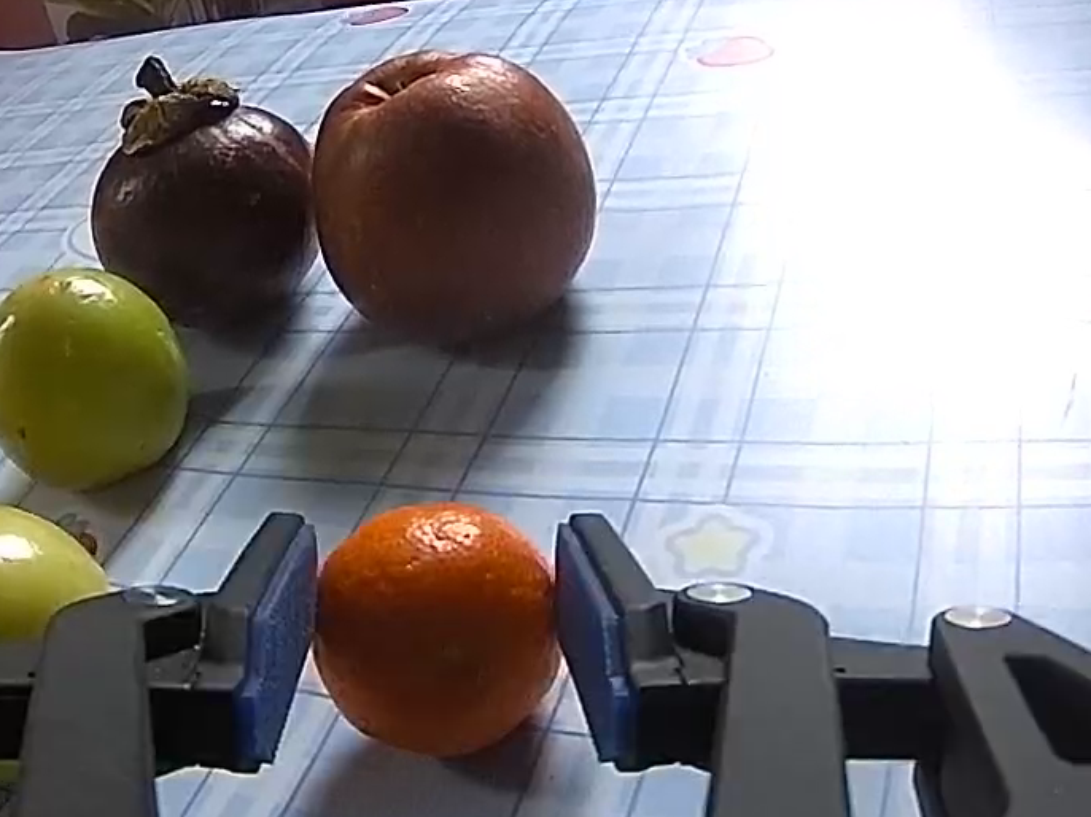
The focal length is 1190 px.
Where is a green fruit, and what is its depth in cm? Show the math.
Location: (78, 361)
Endpoints: (40, 275), (121, 476)
Size in pixels = √((121 - 40)² + (476 - 275)²) = 217 px
Physical size ≈ 4.5 cm
Distance from the camera = focal length × physical size / size in pixels = 1190 × 4.5 / 217 = 24.7 cm
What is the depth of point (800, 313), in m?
0.237
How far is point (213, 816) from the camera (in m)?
0.169
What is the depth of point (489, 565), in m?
0.138
